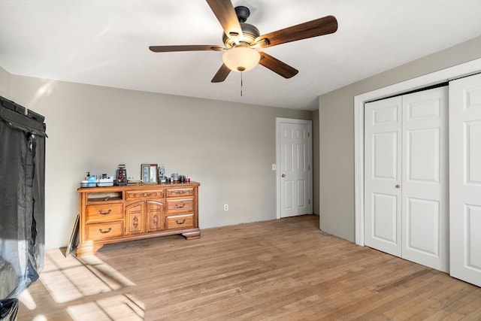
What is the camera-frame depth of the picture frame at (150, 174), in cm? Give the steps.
Opposite edges: (149, 163), (149, 183)
Real size across the line of sight ~ 31.9 cm
Size in the image = 183 - 163 = 20 px
Focal length ~ 230 px
Distance from the camera = focal length * real size / size in the image = 230 * 31.9 / 20 = 366.9 cm
